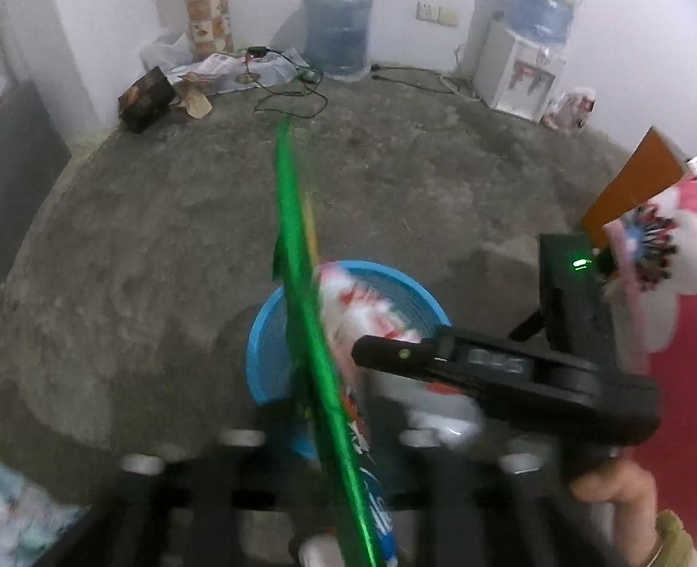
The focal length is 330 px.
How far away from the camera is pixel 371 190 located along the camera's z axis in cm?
79.6

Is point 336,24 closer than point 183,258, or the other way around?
point 183,258

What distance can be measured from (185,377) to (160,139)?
0.79m

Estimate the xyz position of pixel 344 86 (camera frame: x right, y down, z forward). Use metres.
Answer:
(-0.005, -0.736, 1.057)

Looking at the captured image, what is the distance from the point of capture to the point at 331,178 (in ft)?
2.65

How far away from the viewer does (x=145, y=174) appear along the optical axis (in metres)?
0.78

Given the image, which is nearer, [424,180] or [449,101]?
[424,180]

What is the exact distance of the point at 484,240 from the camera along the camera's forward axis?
75.7 cm

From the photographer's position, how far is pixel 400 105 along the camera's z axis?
1021 mm

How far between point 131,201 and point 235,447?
0.90 meters

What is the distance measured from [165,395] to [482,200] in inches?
35.21

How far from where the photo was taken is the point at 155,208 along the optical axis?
72.7 cm

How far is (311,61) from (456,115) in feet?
1.95

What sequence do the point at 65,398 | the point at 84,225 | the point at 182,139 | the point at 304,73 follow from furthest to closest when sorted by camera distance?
1. the point at 304,73
2. the point at 182,139
3. the point at 84,225
4. the point at 65,398

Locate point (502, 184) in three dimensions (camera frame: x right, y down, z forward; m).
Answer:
(0.466, -0.300, 0.873)

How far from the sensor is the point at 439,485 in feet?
0.23

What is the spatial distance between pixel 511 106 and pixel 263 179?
3.556 feet

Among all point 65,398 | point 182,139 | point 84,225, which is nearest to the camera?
point 65,398

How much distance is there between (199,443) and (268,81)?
116.1cm

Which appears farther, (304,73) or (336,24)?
(304,73)

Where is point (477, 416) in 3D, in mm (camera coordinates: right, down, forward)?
(59, 58, 129)

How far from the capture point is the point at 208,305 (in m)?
0.62

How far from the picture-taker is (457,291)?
679 millimetres
